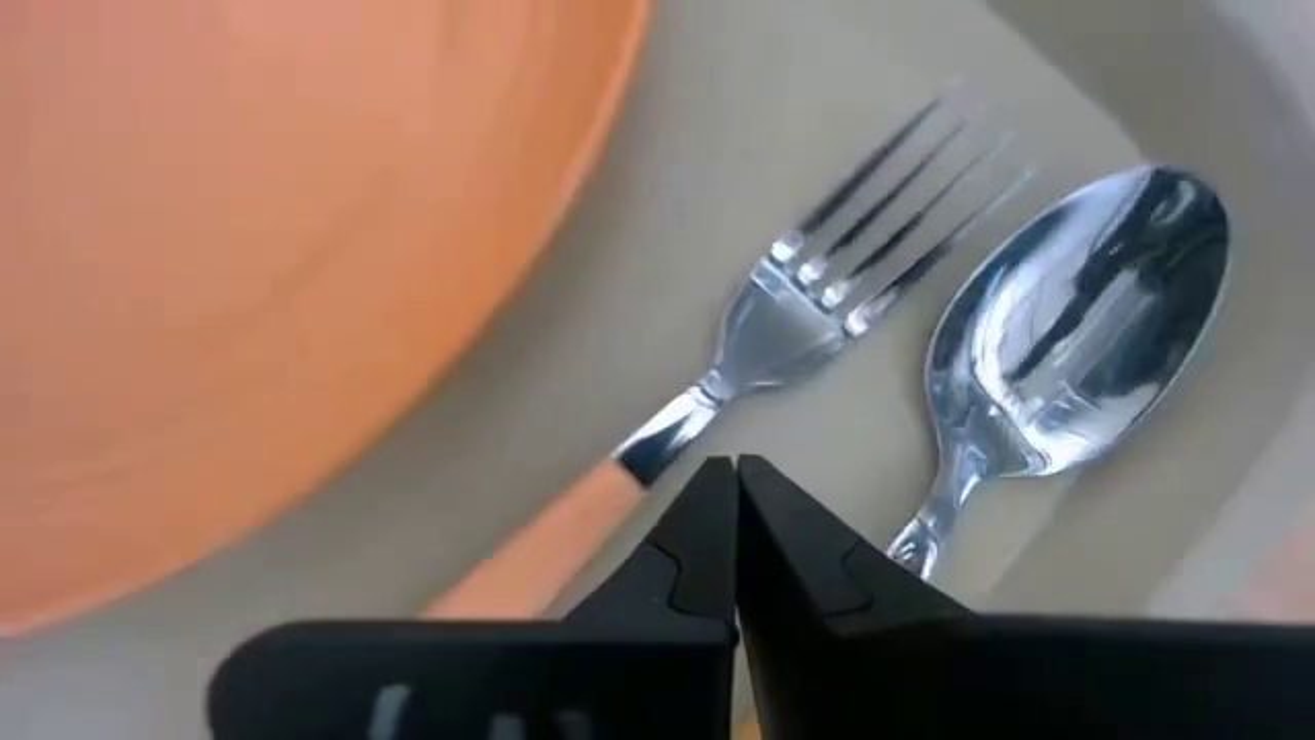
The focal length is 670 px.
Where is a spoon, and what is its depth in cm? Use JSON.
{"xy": [1075, 319], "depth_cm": 12.7}
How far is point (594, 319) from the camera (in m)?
0.13
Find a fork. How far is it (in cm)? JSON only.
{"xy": [802, 309], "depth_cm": 13.0}
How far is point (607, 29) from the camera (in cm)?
12.6
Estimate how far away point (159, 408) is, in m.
0.13
